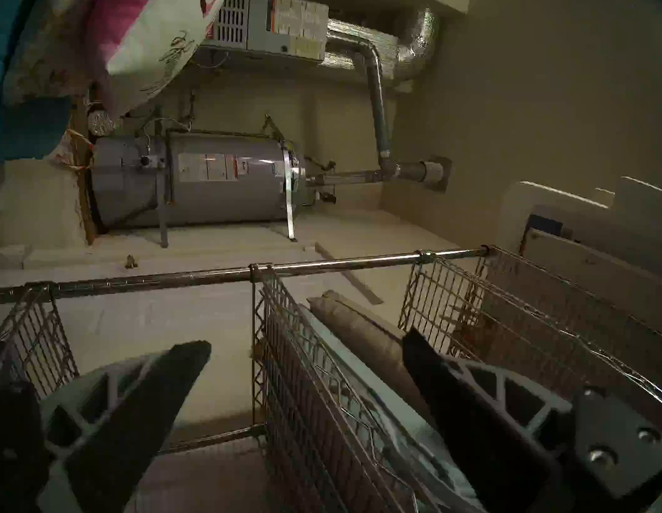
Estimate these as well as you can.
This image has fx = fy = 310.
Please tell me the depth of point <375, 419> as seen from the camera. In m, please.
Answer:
0.25 meters
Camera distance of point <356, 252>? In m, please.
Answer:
2.05 meters
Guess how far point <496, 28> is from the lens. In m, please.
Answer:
1.90 meters
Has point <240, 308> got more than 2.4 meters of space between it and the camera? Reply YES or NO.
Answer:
NO
